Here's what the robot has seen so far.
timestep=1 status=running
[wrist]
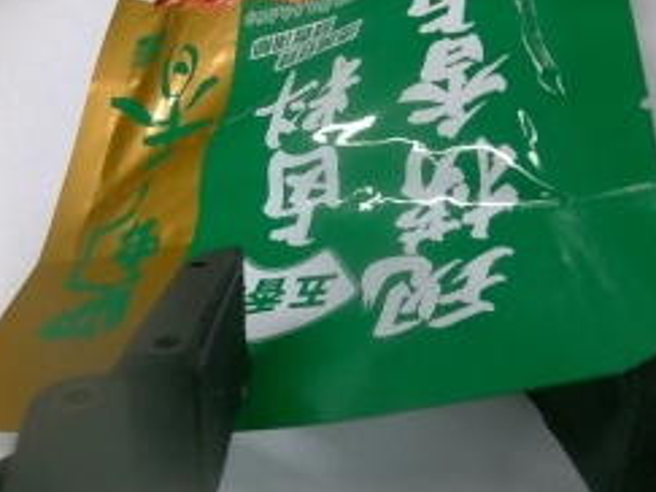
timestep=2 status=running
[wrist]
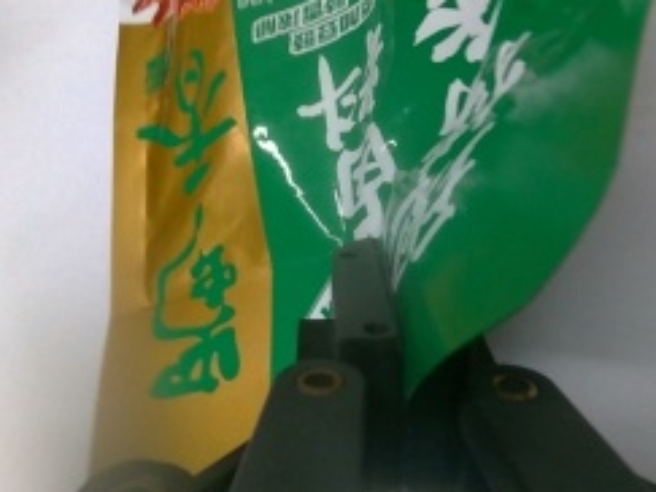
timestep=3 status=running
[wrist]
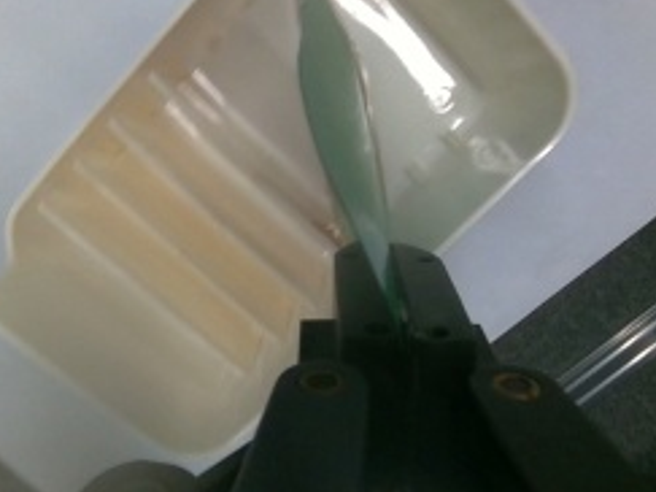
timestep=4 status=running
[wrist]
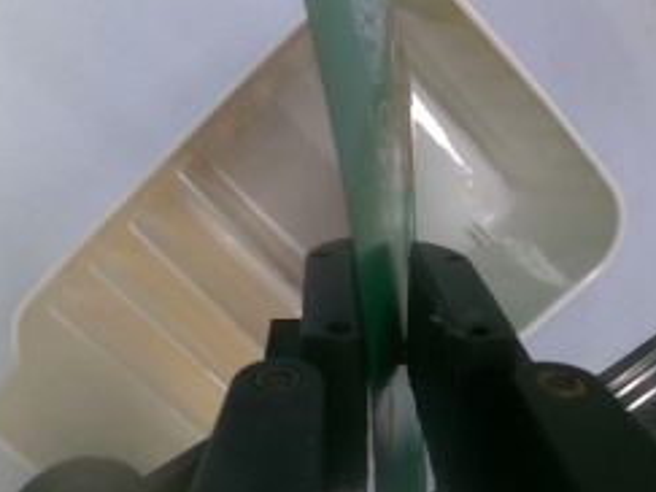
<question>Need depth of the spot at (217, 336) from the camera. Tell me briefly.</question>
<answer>The camera is 289 mm from the spot at (217, 336).</answer>
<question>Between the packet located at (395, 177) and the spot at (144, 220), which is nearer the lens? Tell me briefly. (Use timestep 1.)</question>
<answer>That would be the packet located at (395, 177).</answer>
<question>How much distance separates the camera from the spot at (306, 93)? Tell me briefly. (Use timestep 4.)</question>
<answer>The camera is 281 mm from the spot at (306, 93).</answer>
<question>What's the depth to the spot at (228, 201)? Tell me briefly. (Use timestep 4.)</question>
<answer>I'd estimate 291 mm.</answer>
